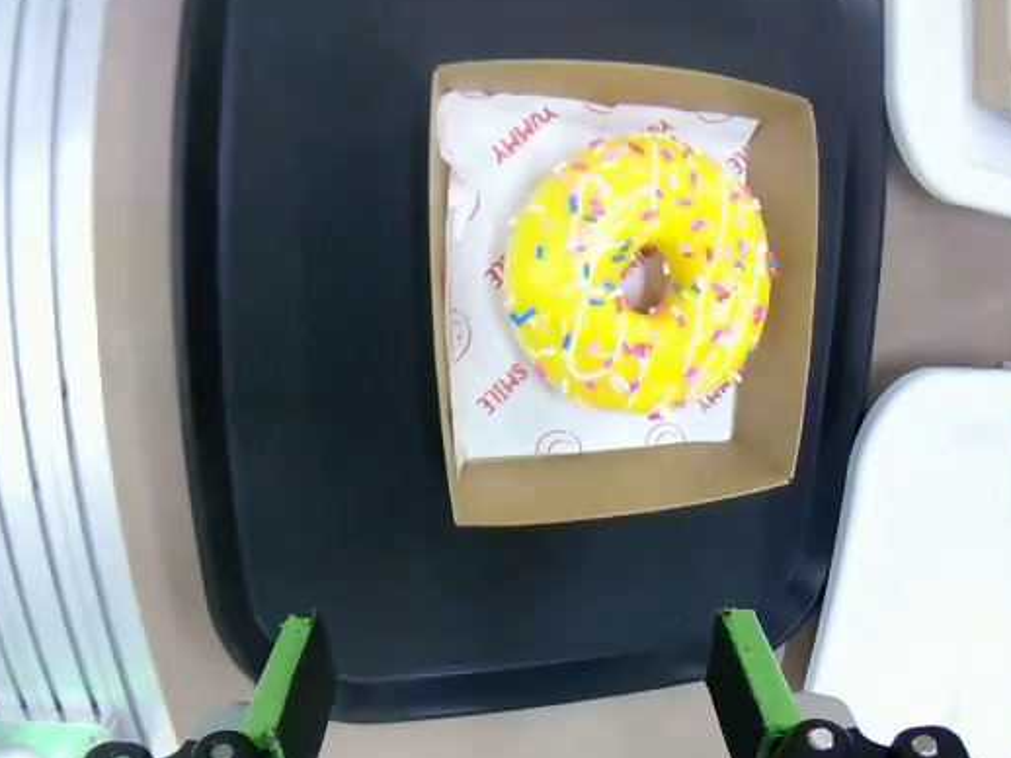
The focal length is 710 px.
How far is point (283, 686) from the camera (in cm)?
11.3
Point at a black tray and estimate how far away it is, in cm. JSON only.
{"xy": [321, 26], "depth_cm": 20.2}
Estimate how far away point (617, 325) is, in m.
0.218
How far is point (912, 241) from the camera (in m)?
0.292
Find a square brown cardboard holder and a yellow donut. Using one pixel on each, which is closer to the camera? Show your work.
Square brown cardboard holder: at (502, 491), depth ≈ 24.2 cm
Yellow donut: at (637, 196), depth ≈ 20.3 cm
Compare the depths: 20.3 < 24.2
Answer: yellow donut
